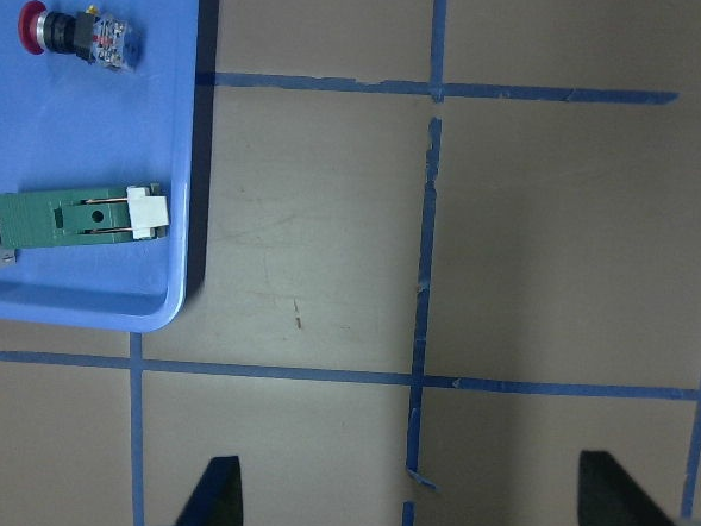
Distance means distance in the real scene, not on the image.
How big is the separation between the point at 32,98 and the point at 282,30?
0.209 m

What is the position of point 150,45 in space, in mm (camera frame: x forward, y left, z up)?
(438, 157, 170)

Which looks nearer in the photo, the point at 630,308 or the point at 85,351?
the point at 630,308

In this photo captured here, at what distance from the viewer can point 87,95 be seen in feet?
1.463

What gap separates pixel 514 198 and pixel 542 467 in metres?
0.235

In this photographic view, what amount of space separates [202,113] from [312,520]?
1.193 feet

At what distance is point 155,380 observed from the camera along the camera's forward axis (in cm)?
48.1

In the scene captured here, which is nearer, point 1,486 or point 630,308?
point 630,308

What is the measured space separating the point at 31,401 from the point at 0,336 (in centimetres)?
6.3

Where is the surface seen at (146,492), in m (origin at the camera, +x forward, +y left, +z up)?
(0.499, 0.183, -0.206)

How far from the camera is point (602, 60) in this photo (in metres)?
0.421

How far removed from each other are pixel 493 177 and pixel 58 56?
0.358 metres

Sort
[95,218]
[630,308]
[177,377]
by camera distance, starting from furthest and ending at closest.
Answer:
[177,377], [630,308], [95,218]

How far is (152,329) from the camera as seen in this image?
44.2 cm

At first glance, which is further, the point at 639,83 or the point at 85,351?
the point at 85,351

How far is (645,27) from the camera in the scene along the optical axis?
1.364 ft

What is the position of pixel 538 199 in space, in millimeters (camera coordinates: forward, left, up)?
(440, -151, 51)

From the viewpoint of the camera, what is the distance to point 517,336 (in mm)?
458

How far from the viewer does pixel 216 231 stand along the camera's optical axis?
1.503 feet

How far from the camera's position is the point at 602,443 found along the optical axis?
1.538ft

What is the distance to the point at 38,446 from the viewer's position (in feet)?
1.632

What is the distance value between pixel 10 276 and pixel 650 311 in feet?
1.758

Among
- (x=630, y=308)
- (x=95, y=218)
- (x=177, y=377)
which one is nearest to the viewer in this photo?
(x=95, y=218)
